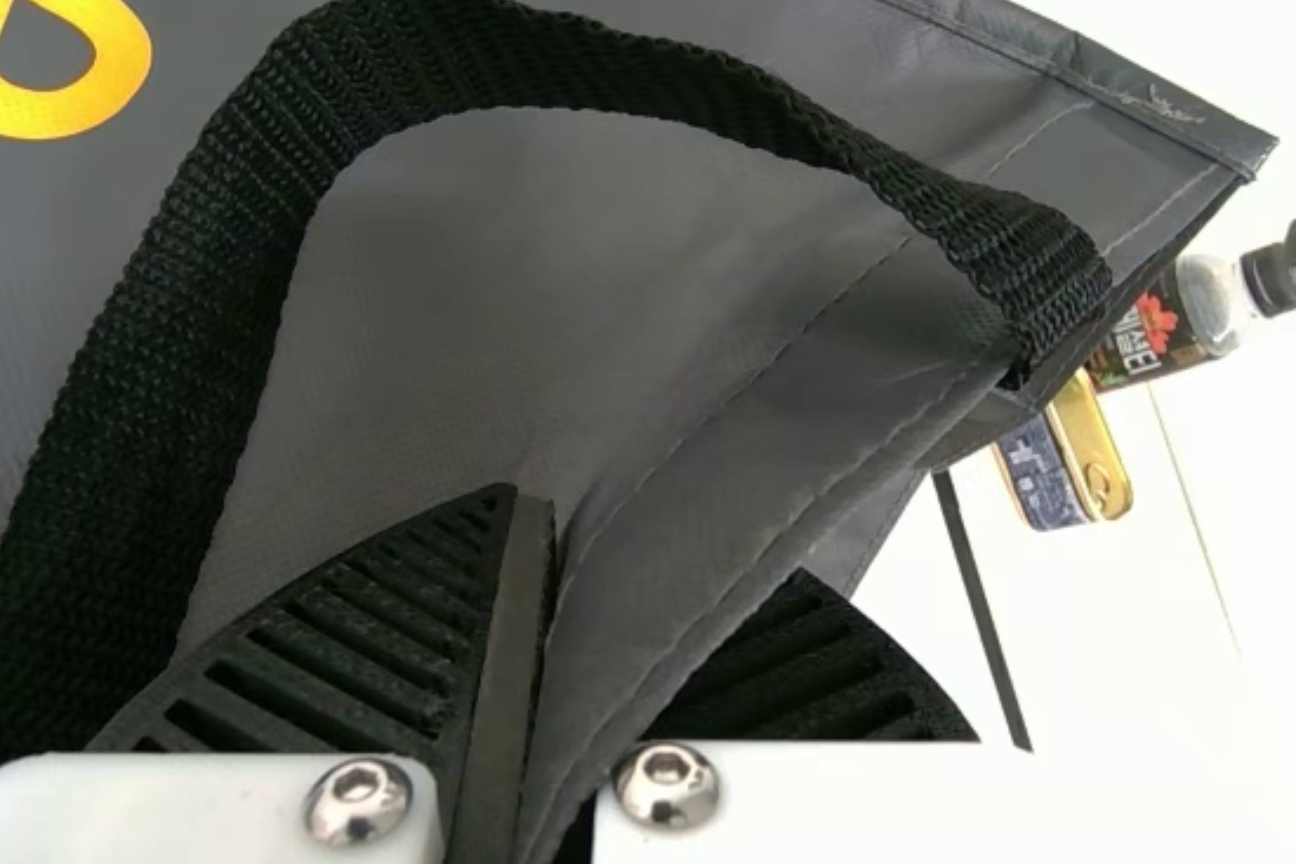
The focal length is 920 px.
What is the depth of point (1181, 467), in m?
0.705
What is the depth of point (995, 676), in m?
0.515
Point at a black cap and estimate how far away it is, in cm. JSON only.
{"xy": [1278, 286], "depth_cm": 50.3}
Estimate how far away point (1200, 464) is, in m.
0.694
